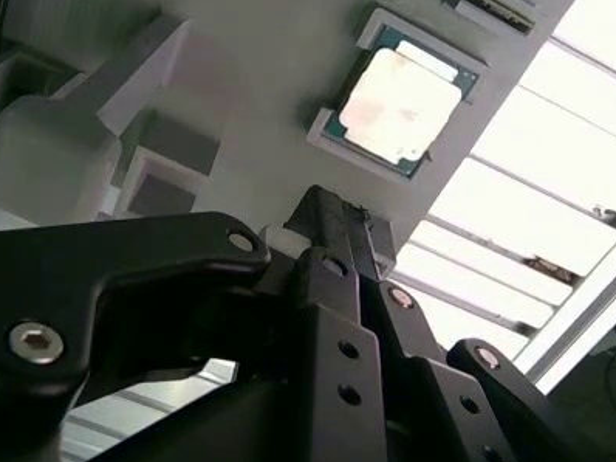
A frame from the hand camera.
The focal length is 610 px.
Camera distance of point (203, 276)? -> around 4.0in
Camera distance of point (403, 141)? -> around 11.0in
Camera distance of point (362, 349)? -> around 3.7in
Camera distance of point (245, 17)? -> around 10.5in
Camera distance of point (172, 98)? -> around 11.2in
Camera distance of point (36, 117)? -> around 5.9in
